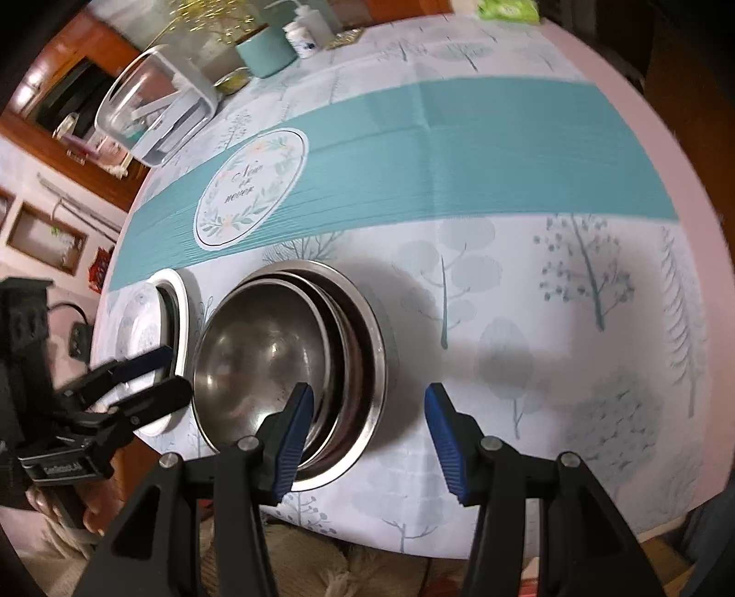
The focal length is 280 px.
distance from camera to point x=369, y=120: 0.27 meters
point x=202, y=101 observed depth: 0.42 meters
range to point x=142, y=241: 0.42 meters
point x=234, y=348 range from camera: 0.16 meters
